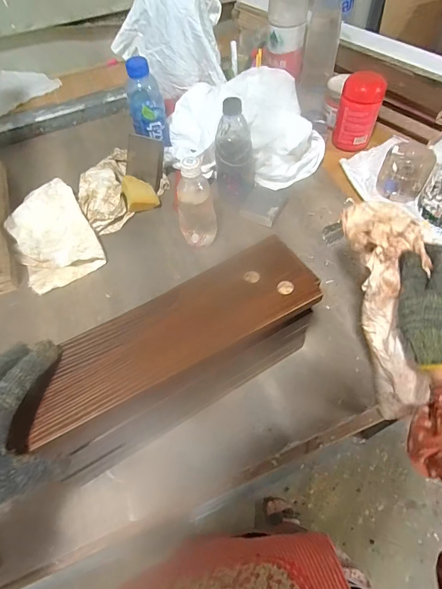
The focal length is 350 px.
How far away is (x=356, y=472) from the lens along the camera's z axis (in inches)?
49.57

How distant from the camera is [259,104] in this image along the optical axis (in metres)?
0.727

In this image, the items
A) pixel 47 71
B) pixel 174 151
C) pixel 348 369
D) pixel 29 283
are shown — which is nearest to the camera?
pixel 348 369

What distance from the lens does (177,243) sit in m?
0.673

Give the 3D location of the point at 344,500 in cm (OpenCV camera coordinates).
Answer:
(42.9, 71.7, 121.9)

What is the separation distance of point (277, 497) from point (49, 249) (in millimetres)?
1079

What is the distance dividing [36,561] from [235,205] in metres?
0.633

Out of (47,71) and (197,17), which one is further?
(47,71)

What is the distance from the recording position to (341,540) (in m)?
1.157

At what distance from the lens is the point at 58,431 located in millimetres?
304

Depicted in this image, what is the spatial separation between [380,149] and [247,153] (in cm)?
37.8

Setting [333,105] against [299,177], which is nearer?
[299,177]

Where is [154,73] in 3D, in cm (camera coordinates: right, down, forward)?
(-14.8, -49.6, 78.7)

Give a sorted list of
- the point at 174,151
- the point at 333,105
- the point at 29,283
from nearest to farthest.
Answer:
the point at 29,283
the point at 174,151
the point at 333,105

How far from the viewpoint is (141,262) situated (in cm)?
65.0

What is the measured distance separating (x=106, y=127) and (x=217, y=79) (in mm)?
317

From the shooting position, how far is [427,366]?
14.04 inches

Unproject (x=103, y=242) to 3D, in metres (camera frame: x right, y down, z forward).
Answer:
(-0.230, -0.103, 0.689)

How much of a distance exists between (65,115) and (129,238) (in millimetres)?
440

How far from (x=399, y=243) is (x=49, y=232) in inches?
23.38

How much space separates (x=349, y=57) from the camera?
0.886 metres

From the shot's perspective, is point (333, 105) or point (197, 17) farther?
point (333, 105)

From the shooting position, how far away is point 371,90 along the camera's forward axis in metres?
0.715
